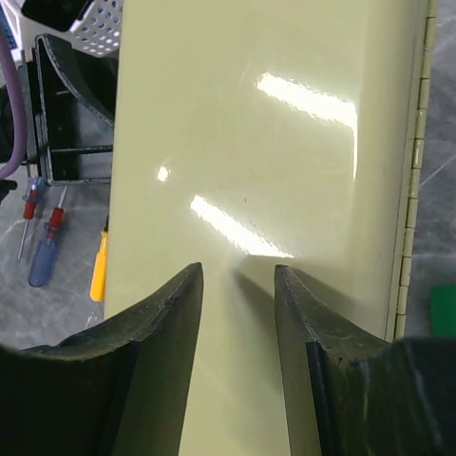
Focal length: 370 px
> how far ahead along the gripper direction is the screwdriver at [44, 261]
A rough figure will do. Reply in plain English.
The along-axis distance from the fingertips to the screwdriver at [44, 261] works out to 7 in.
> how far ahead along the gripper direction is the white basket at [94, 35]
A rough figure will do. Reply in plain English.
The along-axis distance from the fingertips to the white basket at [94, 35] works out to 12 in.
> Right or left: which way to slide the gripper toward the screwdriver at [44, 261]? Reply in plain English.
With the gripper as reference, the screwdriver at [44, 261] sits to the left.
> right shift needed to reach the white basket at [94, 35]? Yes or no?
No.
